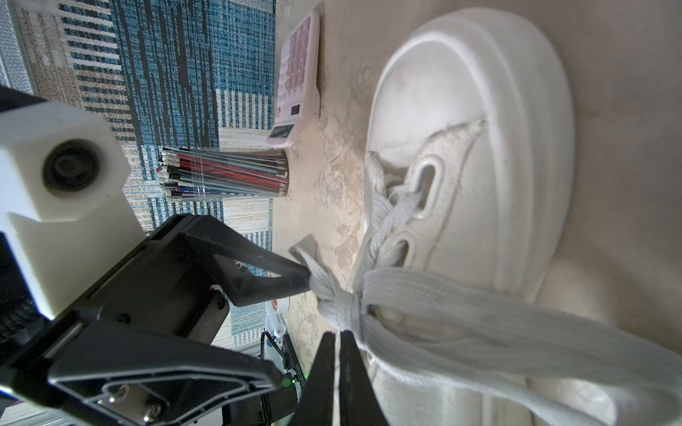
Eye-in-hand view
Query: what's the in-plane offset to the pink calculator from the tool tip's line
Round it.
Result: 5 centimetres left and 6 centimetres up
Query: Fingertips: closer than 20 centimetres to the white sneaker?
Result: Yes
Query: Would the pink calculator remain out ahead of the end effector after it moves 48 centimetres forward?
Result: No
